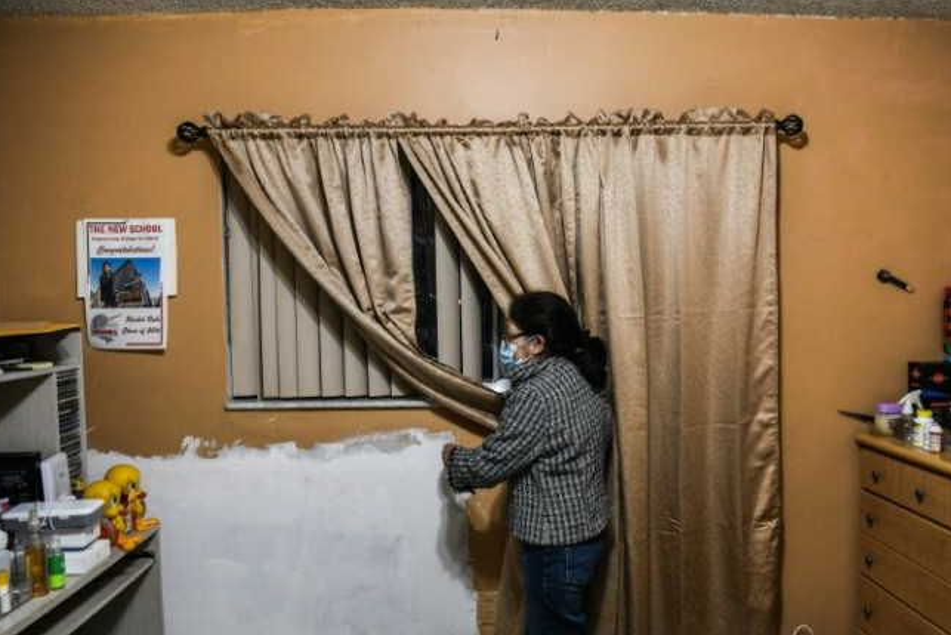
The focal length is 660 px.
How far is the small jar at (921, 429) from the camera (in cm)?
206.4
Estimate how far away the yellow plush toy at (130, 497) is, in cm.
212.3
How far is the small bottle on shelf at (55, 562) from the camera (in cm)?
173.7
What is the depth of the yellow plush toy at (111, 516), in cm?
201.8
